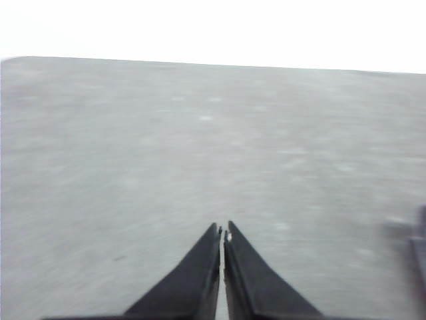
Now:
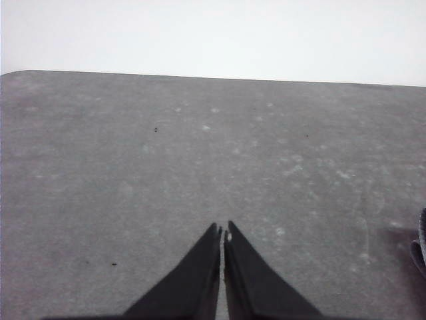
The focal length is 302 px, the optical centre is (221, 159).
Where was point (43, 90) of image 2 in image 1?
[41, 77]
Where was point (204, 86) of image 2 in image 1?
[204, 73]
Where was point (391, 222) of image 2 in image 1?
[392, 217]
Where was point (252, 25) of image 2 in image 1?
[254, 11]
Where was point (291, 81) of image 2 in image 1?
[293, 68]
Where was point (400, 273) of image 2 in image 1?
[398, 268]
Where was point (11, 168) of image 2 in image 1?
[12, 160]
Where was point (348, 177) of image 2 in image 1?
[349, 170]
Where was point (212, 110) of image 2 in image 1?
[213, 99]
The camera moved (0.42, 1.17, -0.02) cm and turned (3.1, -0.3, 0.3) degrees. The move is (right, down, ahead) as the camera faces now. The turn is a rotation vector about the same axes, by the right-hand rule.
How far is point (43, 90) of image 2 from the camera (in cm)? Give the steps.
Same point in image 1: (41, 77)
Lens distortion: small
With the camera's turn undone = (41, 77) rotated by (-3.1, 0.3, -0.3) degrees = (45, 95)
Parallax in y = 95 - 90 = 5 px, too small to triangulate
Estimated depth ≈ 57.8 cm
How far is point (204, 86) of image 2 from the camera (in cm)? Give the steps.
Same point in image 1: (204, 73)
Lens distortion: small
With the camera's turn undone = (204, 73) rotated by (-3.1, 0.3, -0.3) degrees = (205, 91)
Parallax in y = 91 - 86 = 5 px, too small to triangulate
Estimated depth ≈ 66.3 cm
